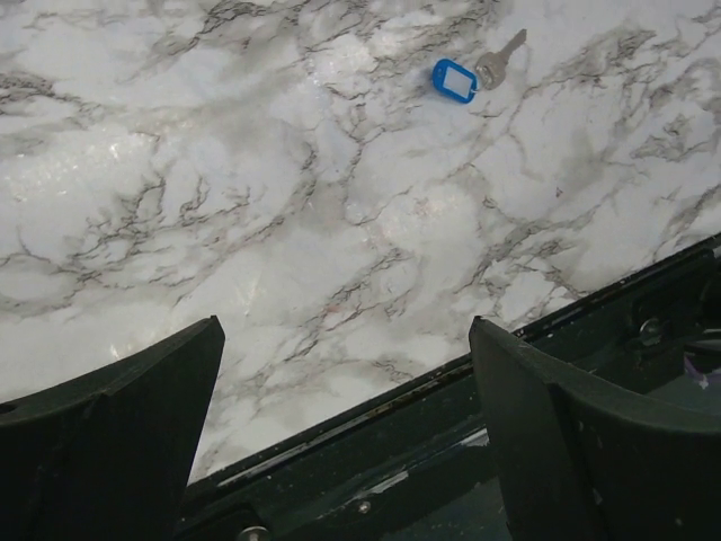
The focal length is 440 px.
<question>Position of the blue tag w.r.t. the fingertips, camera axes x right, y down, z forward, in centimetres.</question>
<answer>[7.3, -16.1, 17.3]</answer>
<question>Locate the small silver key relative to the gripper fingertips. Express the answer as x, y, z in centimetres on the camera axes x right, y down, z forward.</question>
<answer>[10.4, -18.0, 18.6]</answer>
